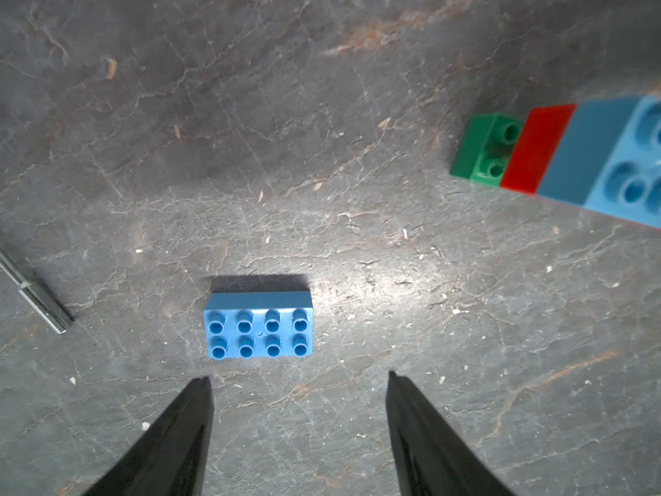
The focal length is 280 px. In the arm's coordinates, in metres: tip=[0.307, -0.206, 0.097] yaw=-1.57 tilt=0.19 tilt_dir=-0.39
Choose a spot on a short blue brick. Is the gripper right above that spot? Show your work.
Short blue brick: pixel (256, 324)
Where the gripper would land: (285, 284)
Gap right in the image ≈ -0.018 m
Gap up in the image ≈ -0.015 m
Image right, in the arm's axes = (cos(yaw), sin(yaw)) = (cos(-1.57), sin(-1.57)) = (0.001, -1.000)
Image up, in the arm's axes = (-sin(yaw), cos(yaw)) = (1.000, 0.001)
Move = gap right * image right + gap up * image up = -0.018 * (0.001, -1.000) + (-0.015) * (1.000, 0.001) = (-0.015, 0.018) m
Goal = tip + move = (0.307, -0.206) + (-0.015, 0.018) = (0.292, -0.188) m
Length of the move = sqrt((-0.015)^2 + 0.018^2) = 0.023 m
Lined up (within 0.02 m)? 0.023 >= 0.02, so no
